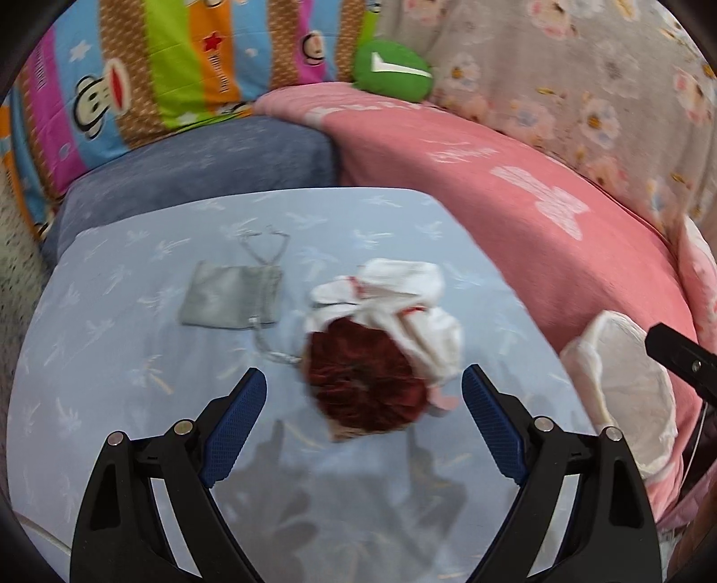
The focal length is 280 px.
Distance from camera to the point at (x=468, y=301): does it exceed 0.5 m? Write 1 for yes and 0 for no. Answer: 0
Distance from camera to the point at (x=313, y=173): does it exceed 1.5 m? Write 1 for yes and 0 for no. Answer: 0
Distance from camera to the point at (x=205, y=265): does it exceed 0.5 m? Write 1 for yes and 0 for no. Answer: 0
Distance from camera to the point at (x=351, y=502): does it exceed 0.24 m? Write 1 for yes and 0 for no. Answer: 0
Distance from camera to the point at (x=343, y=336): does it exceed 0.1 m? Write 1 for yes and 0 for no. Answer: 1
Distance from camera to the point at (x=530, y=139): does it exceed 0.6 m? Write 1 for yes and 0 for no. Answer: 1
